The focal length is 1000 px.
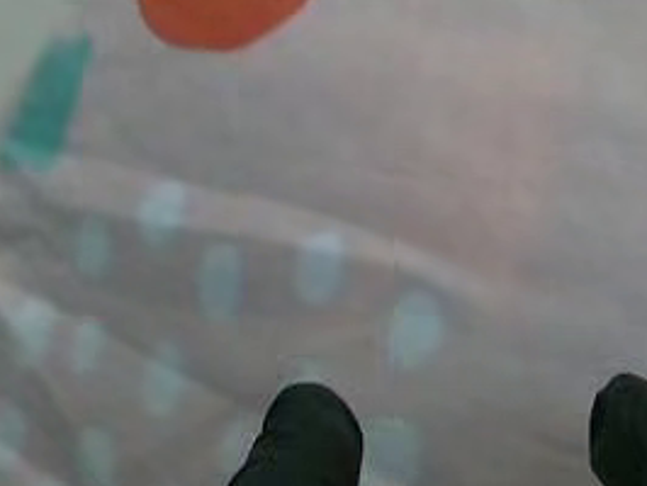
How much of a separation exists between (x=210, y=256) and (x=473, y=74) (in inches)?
2.33

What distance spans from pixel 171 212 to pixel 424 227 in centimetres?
5.6

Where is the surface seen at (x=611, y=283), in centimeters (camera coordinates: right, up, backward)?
(4.2, -0.6, -14.3)

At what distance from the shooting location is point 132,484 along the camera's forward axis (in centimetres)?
20.0

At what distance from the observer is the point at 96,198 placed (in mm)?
204

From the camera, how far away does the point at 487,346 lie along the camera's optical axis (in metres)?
0.149

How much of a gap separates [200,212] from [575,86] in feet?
0.251

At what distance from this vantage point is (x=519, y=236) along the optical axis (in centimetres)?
15.4

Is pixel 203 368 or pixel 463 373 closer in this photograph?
pixel 463 373

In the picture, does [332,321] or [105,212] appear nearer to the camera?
[332,321]

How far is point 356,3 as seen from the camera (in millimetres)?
191

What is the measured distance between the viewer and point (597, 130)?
0.151 m

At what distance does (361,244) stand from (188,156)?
0.047 meters

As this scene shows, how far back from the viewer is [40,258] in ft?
0.691

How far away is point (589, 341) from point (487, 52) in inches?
2.34

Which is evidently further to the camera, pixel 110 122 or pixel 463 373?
pixel 110 122

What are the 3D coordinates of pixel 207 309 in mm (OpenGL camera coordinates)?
(-22, -13, -190)

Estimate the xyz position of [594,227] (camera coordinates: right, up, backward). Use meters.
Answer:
(0.041, 0.002, -0.148)

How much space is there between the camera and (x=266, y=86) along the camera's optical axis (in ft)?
0.642

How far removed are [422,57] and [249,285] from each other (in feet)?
0.174

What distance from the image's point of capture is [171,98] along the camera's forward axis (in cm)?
20.3
